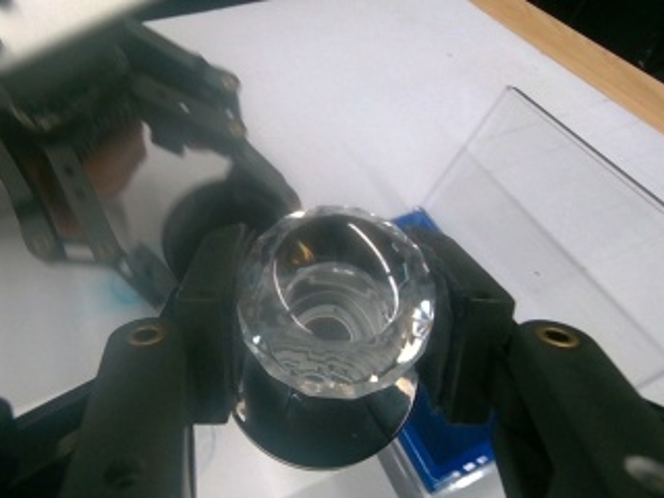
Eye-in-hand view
The spot at pixel column 362, row 36 has a depth from the camera of 0.436 m.
The spot at pixel column 397, row 113 has a depth from the camera of 0.365 m.
The spot at pixel column 306, row 148 has a depth from the camera of 0.331 m.
